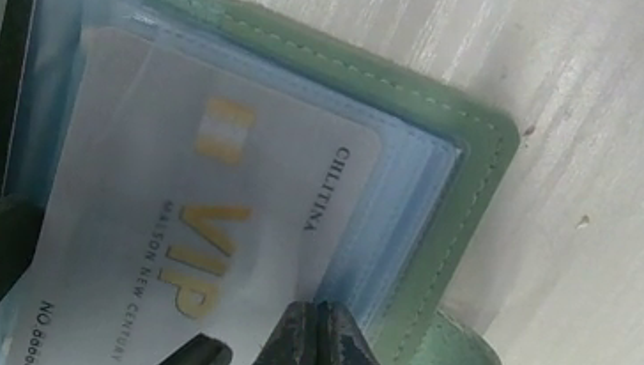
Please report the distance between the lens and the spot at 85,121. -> Around 14.1 cm
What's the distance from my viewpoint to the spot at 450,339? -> Around 14.9 cm
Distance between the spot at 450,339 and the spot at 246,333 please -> Around 4.0 cm
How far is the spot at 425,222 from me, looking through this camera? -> Around 14.0 cm
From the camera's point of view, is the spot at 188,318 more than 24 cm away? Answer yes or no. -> No
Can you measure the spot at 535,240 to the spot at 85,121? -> Around 8.8 cm
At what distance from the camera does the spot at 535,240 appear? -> Around 14.7 cm
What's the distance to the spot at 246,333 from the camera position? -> Around 15.0 cm
